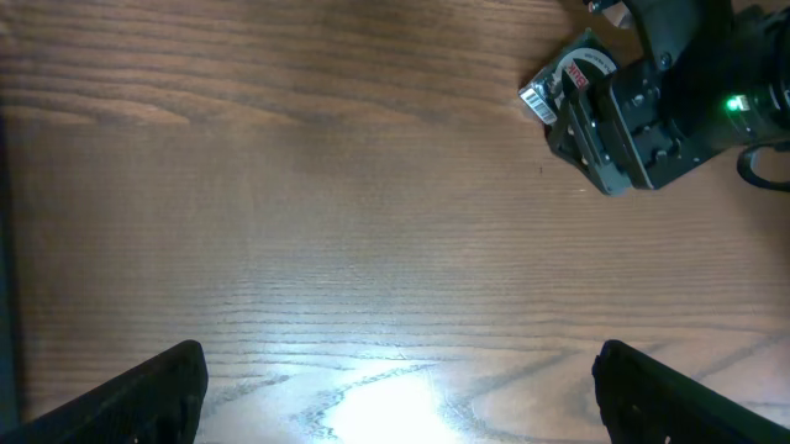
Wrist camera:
How far is the green packet from the end effector fingertips?
=> 27.7 centimeters.
How far should you strafe to line up with the barcode?
=> 9.8 centimeters to the right.
How much farther forward along the gripper's axis is the barcode than the fingertips?
=> 23.6 centimeters.
vertical distance from gripper axis to the barcode (end-effector frame)?
=> 2.6 centimeters up.
